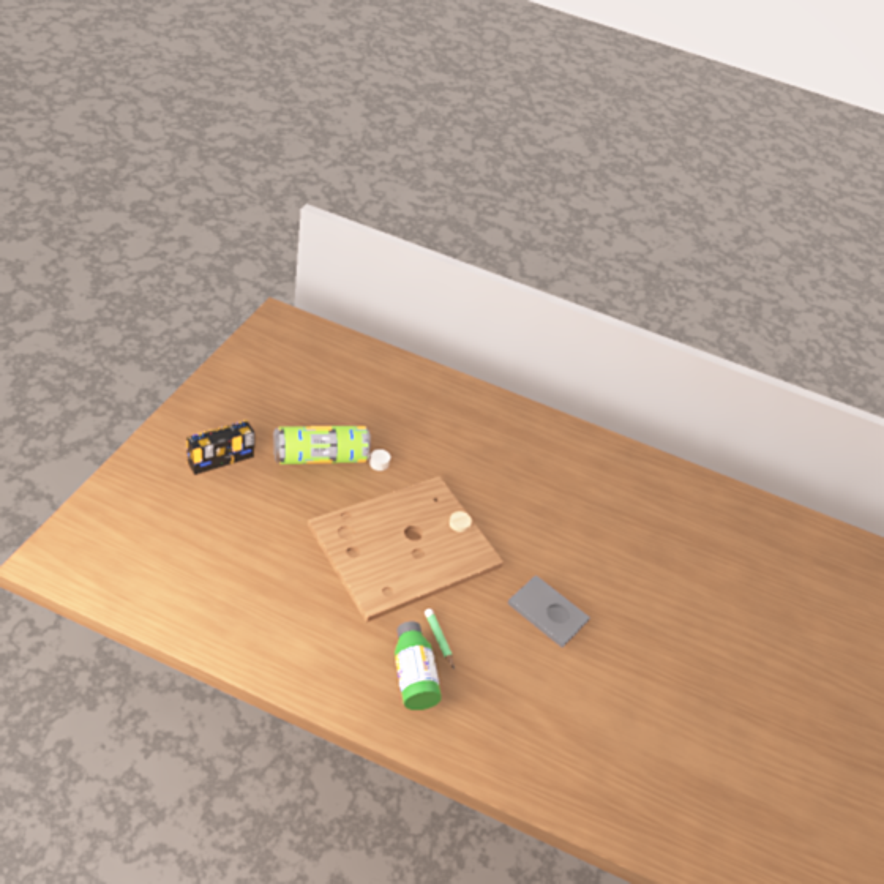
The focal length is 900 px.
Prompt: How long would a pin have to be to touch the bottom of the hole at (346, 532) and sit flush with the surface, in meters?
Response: 0.005

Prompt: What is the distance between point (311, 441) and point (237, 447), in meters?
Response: 0.104

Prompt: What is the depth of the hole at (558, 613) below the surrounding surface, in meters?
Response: 0.007

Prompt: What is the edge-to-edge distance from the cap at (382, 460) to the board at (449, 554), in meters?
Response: 0.051

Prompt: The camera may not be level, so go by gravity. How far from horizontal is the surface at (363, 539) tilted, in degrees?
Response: 1

